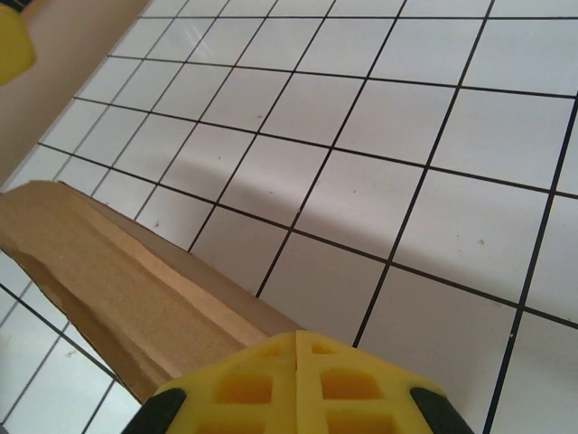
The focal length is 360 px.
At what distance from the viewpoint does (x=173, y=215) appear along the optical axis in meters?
0.413

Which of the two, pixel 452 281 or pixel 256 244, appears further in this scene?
pixel 256 244

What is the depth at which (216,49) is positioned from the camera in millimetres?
536

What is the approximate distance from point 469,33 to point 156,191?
0.401 metres

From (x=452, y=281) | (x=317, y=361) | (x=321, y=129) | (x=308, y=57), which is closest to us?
(x=317, y=361)

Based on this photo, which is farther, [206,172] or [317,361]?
[206,172]

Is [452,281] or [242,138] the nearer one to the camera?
[452,281]

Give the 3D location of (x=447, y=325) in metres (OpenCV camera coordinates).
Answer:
(0.120, 0.079, 0.268)

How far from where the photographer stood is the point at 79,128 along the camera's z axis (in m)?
0.567

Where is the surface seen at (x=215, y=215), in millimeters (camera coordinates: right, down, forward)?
(-80, -6, 392)

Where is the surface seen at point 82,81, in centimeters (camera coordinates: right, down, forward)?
(-37.0, -24.9, 63.4)

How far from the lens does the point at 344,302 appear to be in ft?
0.990

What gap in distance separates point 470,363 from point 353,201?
164 mm

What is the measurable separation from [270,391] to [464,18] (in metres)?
0.464

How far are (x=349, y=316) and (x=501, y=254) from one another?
129 millimetres

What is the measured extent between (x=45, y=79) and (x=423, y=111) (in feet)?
2.064

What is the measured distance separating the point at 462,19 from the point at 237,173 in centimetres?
30.7

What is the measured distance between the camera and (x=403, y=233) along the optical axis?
311 millimetres

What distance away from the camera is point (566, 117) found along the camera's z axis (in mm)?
308

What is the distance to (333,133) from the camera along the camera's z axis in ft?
1.270

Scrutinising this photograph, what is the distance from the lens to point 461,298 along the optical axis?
0.894 ft

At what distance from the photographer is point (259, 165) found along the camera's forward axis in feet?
1.323

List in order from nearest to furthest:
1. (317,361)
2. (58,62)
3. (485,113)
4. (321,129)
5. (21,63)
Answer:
(317,361)
(21,63)
(485,113)
(321,129)
(58,62)
